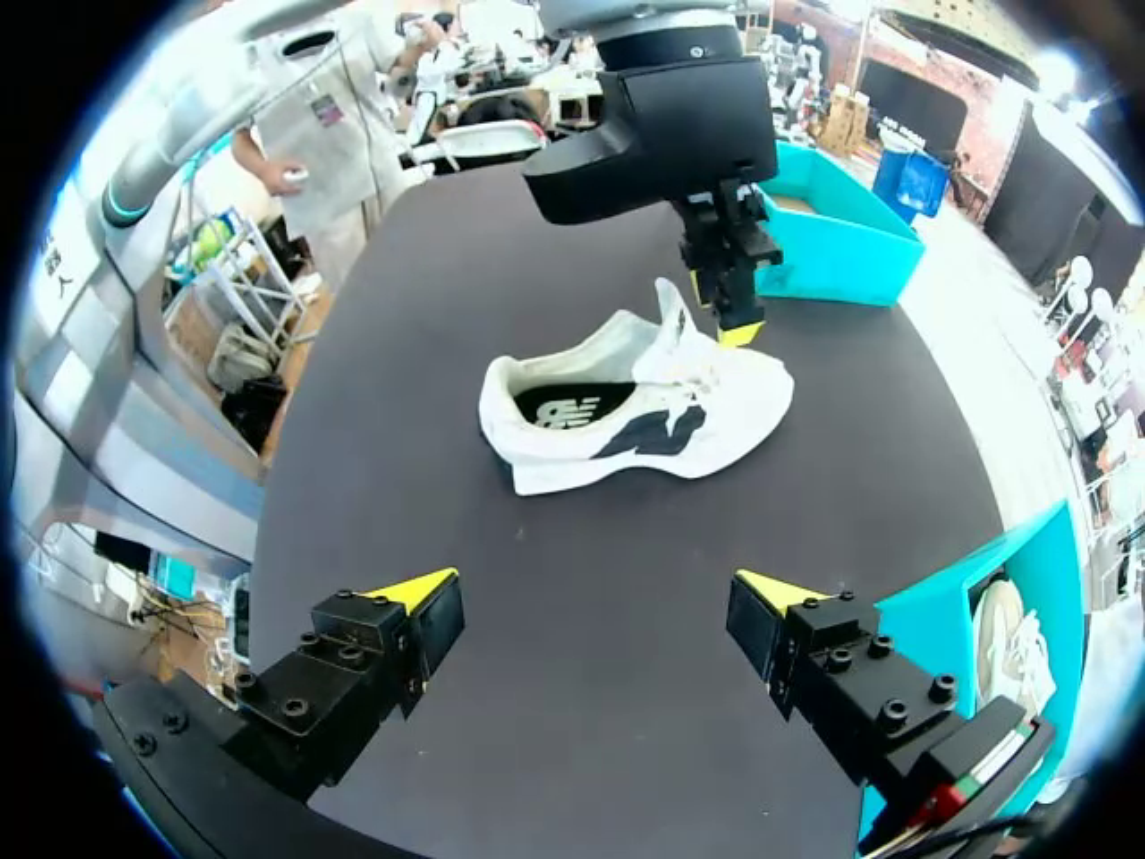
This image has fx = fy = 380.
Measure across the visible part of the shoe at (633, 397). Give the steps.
Physical size ≈ 14.2 cm
Opposite edges: (599, 327), (672, 475)
Apparent size = √((672 - 599)² + (475 - 327)²) = 165 px
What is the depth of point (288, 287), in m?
1.53
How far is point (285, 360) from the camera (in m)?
1.48
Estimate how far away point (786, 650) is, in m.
0.07
